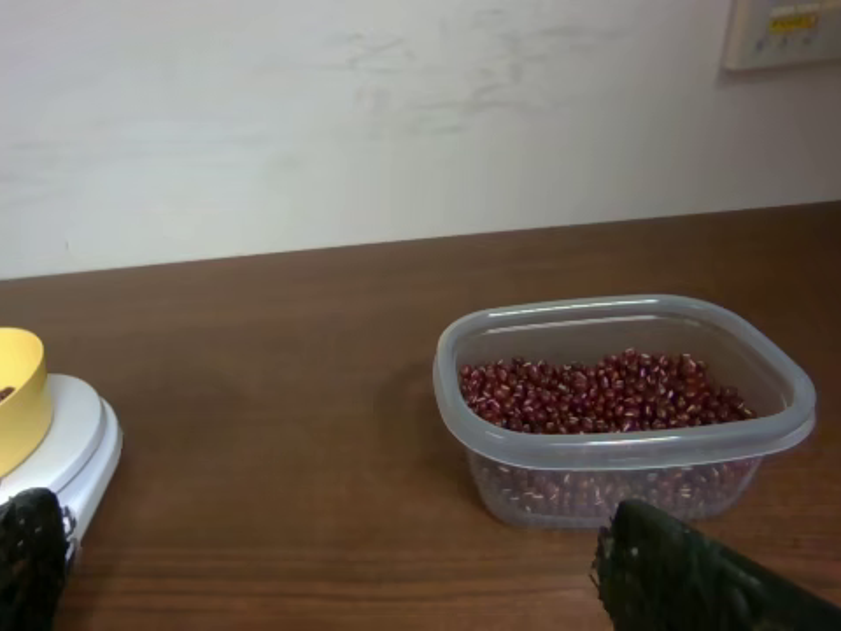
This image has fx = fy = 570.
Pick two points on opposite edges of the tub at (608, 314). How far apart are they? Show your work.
Physical size: about 15.7 cm
Edges: (445, 425), (815, 392)
Size in pixels = sqrt((815 - 445)^2 + (425 - 392)^2) = 371 px
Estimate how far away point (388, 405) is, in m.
0.385
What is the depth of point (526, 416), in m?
0.300
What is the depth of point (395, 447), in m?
0.349
